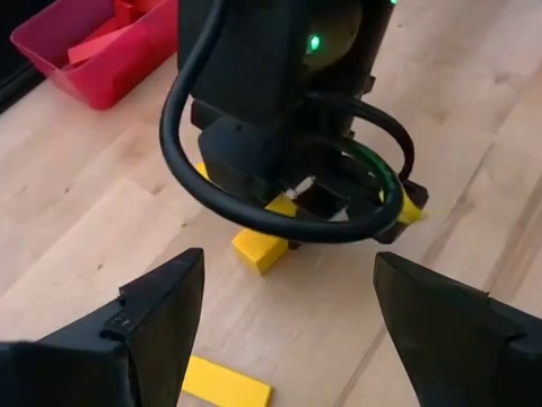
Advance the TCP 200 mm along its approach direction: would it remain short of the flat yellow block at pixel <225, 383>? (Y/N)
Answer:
N.
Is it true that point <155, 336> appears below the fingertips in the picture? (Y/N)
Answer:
Y.
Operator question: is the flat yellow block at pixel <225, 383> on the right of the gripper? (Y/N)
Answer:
N.
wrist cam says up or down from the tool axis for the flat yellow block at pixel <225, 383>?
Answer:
Down.
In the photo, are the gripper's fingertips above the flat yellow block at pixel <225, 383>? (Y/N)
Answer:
Y.
